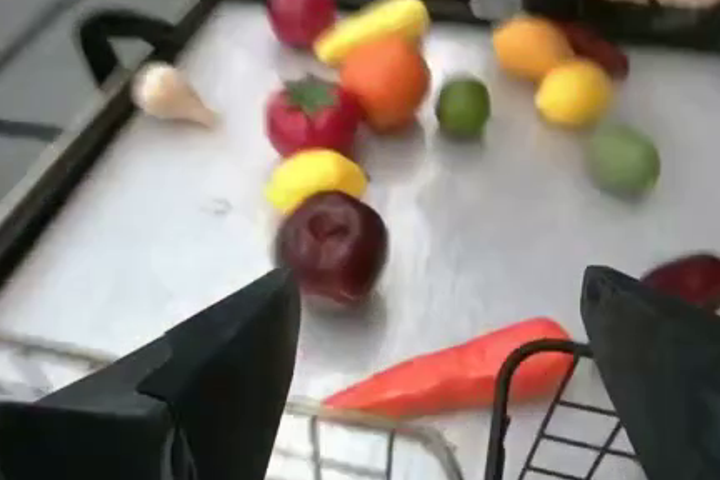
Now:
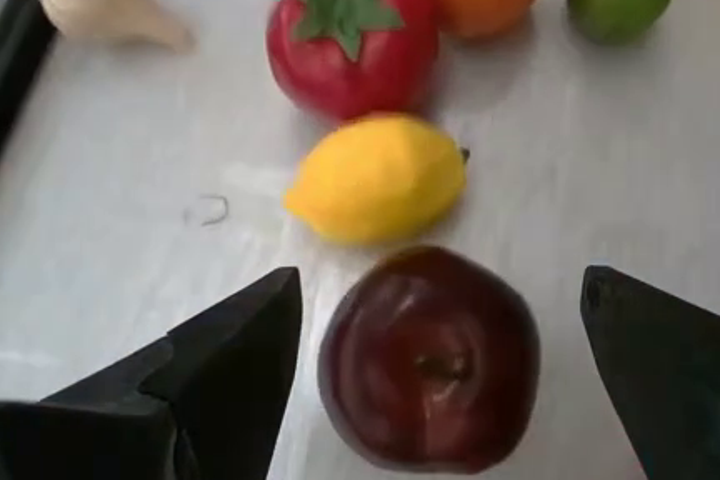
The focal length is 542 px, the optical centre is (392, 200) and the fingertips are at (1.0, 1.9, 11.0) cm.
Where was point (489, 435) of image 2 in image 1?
[356, 268]
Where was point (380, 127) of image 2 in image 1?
[321, 151]
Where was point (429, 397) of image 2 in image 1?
[325, 243]
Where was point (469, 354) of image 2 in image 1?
[349, 224]
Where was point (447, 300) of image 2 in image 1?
[341, 203]
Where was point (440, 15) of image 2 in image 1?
[362, 114]
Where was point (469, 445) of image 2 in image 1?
[344, 266]
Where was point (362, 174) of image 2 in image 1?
[307, 173]
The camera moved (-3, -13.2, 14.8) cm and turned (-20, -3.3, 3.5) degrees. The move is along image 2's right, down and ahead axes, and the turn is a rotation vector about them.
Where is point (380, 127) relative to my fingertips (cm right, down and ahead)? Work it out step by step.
Same point in image 1: (321, 151)
Lens distortion: small
With the camera's turn undone = (321, 151) rotated by (20, 3.3, -3.5) degrees = (338, -49)
Disparity in y = -49 - 127 = -176 px
Pixels from centre = -49 - 200 = -249 px
Depth = (focal length * move down - pixels from centre * move ahead) / disparity = (542 * (-13.2) - (-249) * 14.8) / (-176) = (-7154.4 - (-3685.2)) / (-176) = -3469.2 / (-176) = 19.7 cm
Right of the camera = (x - centre x) * depth / focal length = (380 - 392) * 19.7 / 542 = -0.4 cm
Down from the camera = (y - centre y) * depth / focal length = (127 - 200) * 19.7 / 542 = -2.7 cm
From the fingertips = (right, down, depth) - fingertips = (-0.4, -2.7, 19.7) - (1.0, 1.9, 11.0) = (-1.4, -4.6, 8.7) cm
Between the fingers? no
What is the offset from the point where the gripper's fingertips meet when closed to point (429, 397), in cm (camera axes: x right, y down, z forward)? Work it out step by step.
Same point in image 1: (325, 243)
Lens distortion: small
With the camera's turn undone = (325, 243) rotated by (20, 3.3, -3.5) degrees = (352, 54)
Disparity in y = 54 - 397 = -343 px
Pixels from centre = 54 - 200 = -146 px
Depth = (focal length * move down - pixels from centre * move ahead) / disparity = (542 * (-13.2) - (-146) * 14.8) / (-343) = (-7154.4 - (-2160.8)) / (-343) = -4993.6 / (-343) = 14.6 cm
Right of the camera = (x - centre x) * depth / focal length = (429 - 392) * 14.6 / 542 = 1.0 cm
Down from the camera = (y - centre y) * depth / focal length = (397 - 200) * 14.6 / 542 = 5.3 cm
From the fingertips = (right, down, depth) - fingertips = (1.0, 5.3, 14.6) - (1.0, 1.9, 11.0) = (0.0, 3.4, 3.6) cm
Between the fingers? no
